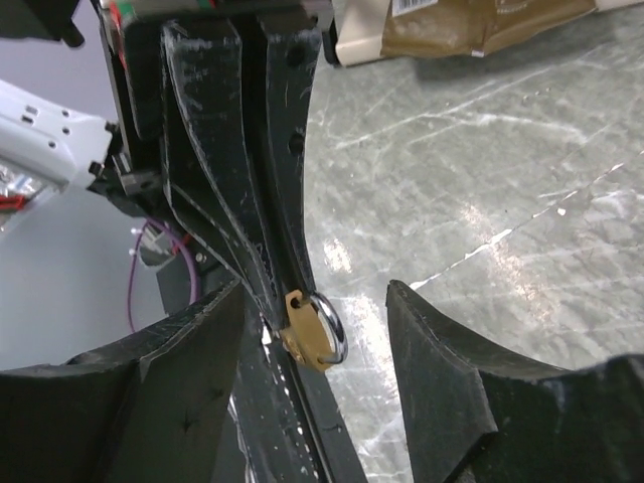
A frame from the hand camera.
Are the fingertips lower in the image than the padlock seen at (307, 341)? no
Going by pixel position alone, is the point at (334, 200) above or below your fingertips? above
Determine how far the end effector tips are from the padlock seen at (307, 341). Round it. 0.03 m
